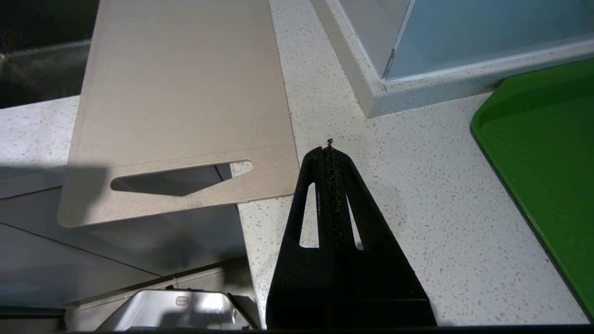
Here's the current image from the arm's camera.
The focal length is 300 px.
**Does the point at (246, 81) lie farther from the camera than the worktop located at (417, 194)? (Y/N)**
Y.

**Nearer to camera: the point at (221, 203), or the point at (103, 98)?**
The point at (221, 203).

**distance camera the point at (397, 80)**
13.2 inches.

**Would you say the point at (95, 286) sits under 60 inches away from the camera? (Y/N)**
Y.

